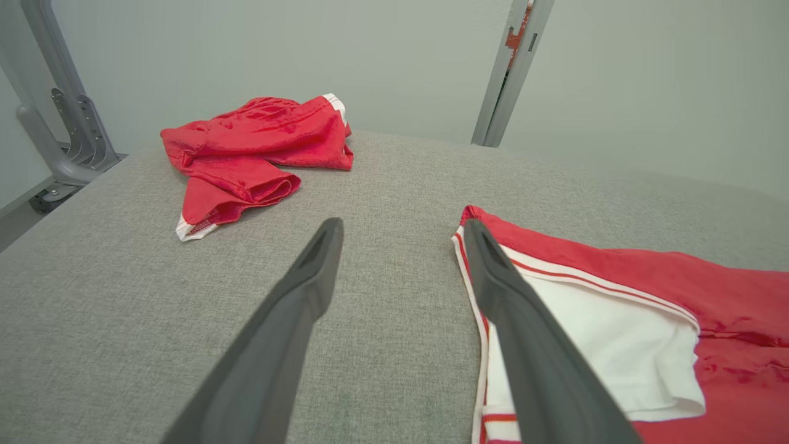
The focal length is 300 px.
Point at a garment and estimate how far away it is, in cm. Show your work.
Location: (223, 150)
Endpoints: (187, 182), (349, 127)
Span in the image = sqrt((349 - 187)^2 + (182 - 127)^2) = 171 px
Actual span: about 16.9 cm
Depth = focal length * actual span / span in the image = 300 * 16.9 / 171 = 29.6 cm
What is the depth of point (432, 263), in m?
0.241
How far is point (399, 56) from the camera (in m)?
0.646
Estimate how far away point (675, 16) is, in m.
0.574
